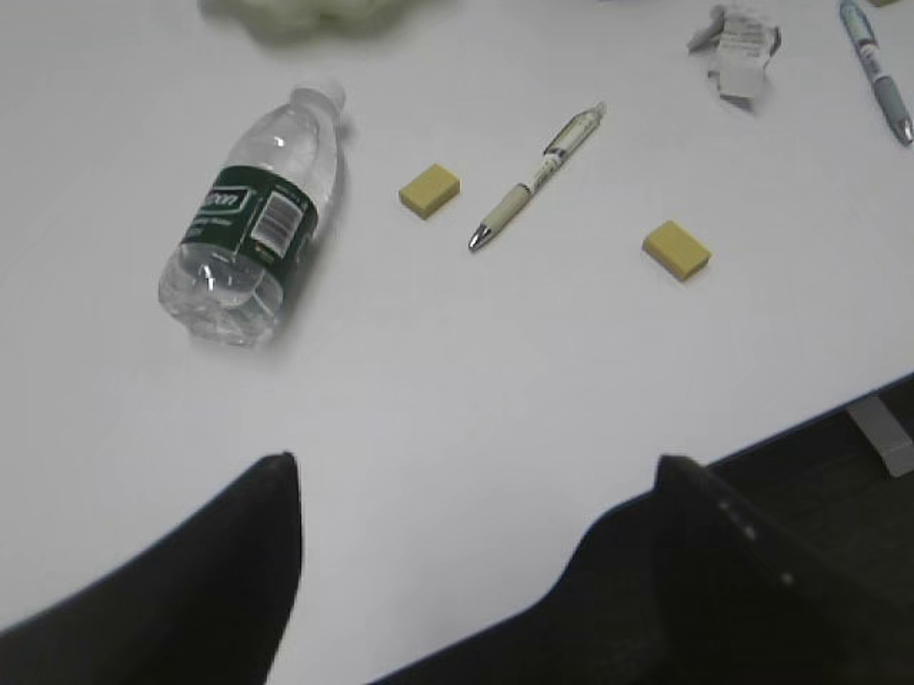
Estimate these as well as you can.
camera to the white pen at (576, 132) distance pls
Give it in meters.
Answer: 0.459 meters
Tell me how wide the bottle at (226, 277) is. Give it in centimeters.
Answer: 5.7 centimeters
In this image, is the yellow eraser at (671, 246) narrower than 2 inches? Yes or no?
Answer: yes
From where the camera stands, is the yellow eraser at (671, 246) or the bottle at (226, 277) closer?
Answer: the bottle
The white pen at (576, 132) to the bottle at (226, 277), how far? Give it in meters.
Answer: 0.244 meters
